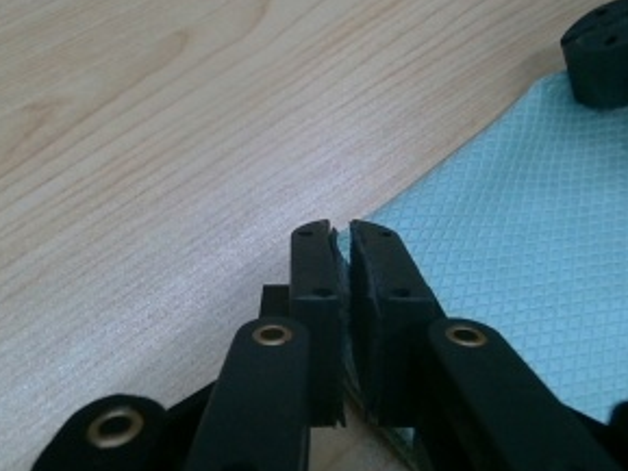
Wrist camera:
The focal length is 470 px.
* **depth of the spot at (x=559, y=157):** 12.8 cm
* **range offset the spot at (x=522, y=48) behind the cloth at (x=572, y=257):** 5.5 cm
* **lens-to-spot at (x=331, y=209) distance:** 12.8 cm
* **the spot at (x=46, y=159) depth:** 12.7 cm
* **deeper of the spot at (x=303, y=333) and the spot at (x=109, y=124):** The spot at (x=109, y=124)
